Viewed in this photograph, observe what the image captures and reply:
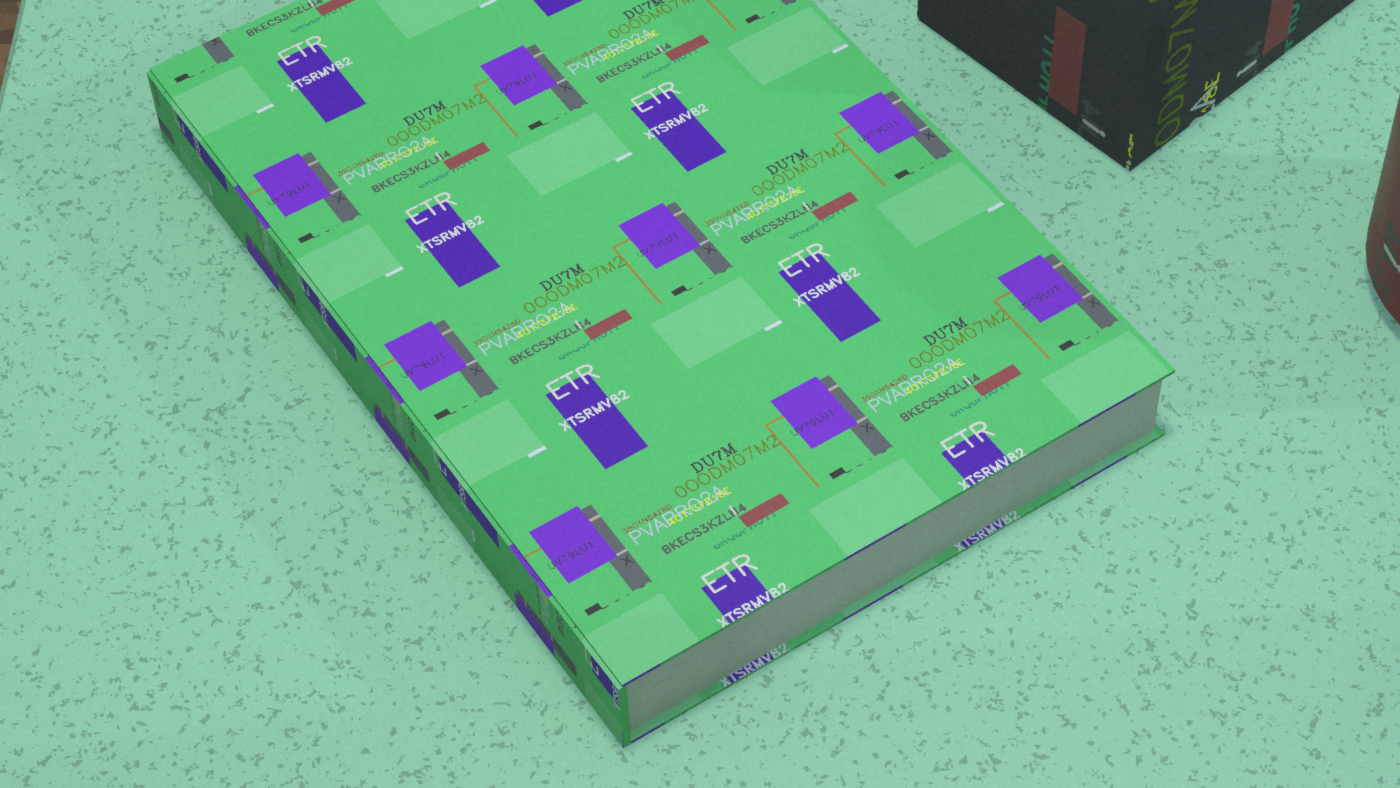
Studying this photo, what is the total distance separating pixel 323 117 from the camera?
0.687m

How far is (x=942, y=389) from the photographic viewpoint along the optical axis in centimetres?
63.3

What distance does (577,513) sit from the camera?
615mm

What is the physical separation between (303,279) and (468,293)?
0.125 feet

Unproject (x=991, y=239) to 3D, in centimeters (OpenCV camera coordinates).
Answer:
(6.5, -3.5, 65.9)

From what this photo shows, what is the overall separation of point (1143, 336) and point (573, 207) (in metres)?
0.133

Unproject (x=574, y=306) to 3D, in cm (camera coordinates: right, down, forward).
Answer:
(-2.8, -1.9, 65.0)

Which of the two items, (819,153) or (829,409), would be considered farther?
(819,153)

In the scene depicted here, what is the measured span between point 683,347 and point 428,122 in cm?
9.1

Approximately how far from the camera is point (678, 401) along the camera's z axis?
0.633m

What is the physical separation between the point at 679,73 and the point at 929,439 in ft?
0.399

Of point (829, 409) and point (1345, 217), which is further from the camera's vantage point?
point (1345, 217)

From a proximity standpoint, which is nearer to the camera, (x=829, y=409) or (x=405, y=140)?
(x=829, y=409)

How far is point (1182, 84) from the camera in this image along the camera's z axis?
2.274 feet

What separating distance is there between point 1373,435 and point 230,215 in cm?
26.8

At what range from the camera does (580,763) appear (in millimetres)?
606

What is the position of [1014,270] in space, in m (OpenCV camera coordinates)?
(0.070, -0.027, 0.653)

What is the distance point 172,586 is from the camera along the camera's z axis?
2.084ft

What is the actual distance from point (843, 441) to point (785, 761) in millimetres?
70

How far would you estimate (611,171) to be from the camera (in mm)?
674

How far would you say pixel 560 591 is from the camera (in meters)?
0.603
